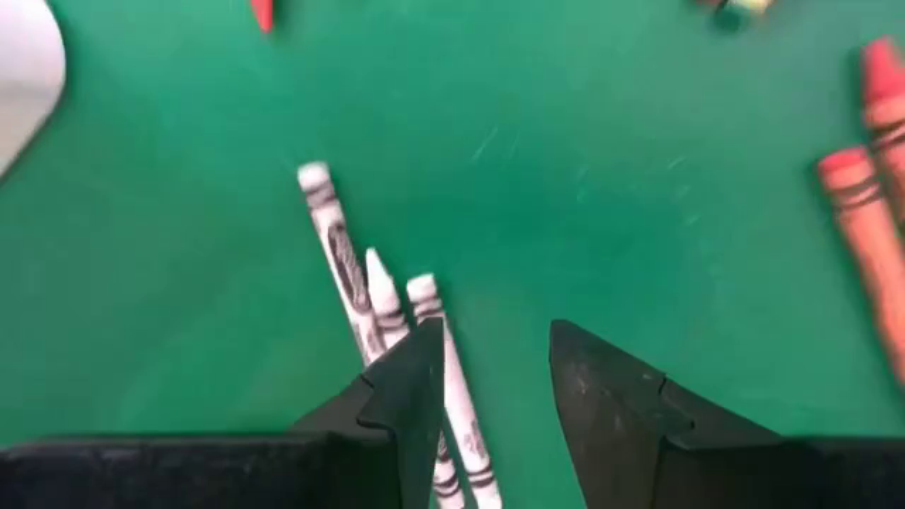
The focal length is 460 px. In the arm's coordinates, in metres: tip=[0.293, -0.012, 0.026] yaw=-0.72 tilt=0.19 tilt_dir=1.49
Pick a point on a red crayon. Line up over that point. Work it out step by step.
Red crayon: at (846, 168)
Where the gripper would land: (501, 299)
Gap right in the picture ≈ 0.089 m
Gap up in the picture ≈ 0.040 m
Picture right, in the arm's axes = (cos(yaw), sin(yaw)) = (cos(-0.72), sin(-0.72)) = (0.752, -0.659)
Picture up, in the arm's axes = (-sin(yaw), cos(yaw)) = (0.659, 0.752)
Move = gap right · picture right + gap up · picture up = 0.089 · (0.752, -0.659) + 0.040 · (0.659, 0.752) = (0.093, -0.029) m
New position = tip + move = (0.293, -0.012) + (0.093, -0.029) = (0.386, -0.041) m
Distance to move = √(0.093² + (-0.029)²) = 0.097 m
Already lined up (within 0.02 m)? 0.097 ≥ 0.02, so no
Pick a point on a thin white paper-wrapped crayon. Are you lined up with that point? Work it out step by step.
Thin white paper-wrapped crayon: at (422, 291)
Where the gripper would land: (501, 299)
Gap right in the picture ≈ -0.024 m
Gap up in the picture ≈ 0.003 m
Picture right, in the arm's axes = (cos(yaw), sin(yaw)) = (cos(-0.72), sin(-0.72)) = (0.752, -0.659)
Picture up, in the arm's axes = (-sin(yaw), cos(yaw)) = (0.659, 0.752)
Move = gap right · picture right + gap up · picture up = -0.024 · (0.752, -0.659) + 0.003 · (0.659, 0.752) = (-0.016, 0.018) m
New position = tip + move = (0.293, -0.012) + (-0.016, 0.018) = (0.277, 0.006) m
Distance to move = √((-0.016)² + 0.018²) = 0.024 m
Lined up (within 0.02 m)? 0.024 ≥ 0.02, so no
